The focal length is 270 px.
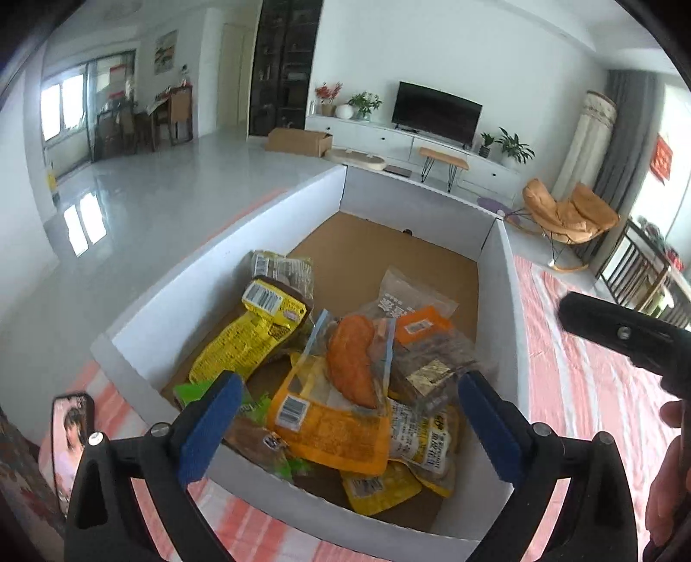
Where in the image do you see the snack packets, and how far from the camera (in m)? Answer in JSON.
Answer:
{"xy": [346, 389], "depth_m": 0.219}

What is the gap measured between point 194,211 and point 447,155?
224.2cm

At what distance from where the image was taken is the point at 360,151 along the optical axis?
246.8 cm

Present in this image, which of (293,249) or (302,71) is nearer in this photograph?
(293,249)

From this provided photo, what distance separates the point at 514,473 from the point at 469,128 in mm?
2915

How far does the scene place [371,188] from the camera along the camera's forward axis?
0.481 m

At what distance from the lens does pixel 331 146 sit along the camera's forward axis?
8.007ft

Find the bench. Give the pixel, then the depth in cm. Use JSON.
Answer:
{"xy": [445, 158], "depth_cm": 208.4}

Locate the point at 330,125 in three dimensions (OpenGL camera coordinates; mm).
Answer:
(-200, 1814, -2379)

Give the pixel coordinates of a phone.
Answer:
(71, 437)

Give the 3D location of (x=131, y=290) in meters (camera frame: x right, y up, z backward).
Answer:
(-1.081, 0.039, -1.001)

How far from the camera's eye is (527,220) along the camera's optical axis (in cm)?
182.3

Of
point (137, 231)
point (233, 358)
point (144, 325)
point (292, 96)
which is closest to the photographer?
point (144, 325)

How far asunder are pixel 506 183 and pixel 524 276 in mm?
2332

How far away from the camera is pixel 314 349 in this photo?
0.260m

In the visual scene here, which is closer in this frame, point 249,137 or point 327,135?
point 327,135

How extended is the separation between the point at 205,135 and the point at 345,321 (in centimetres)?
418.3

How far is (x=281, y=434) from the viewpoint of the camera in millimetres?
175

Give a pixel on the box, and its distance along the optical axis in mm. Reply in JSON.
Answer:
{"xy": [501, 277], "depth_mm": 314}

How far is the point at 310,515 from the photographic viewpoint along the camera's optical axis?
100mm

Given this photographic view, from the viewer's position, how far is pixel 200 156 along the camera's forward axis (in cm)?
231.7
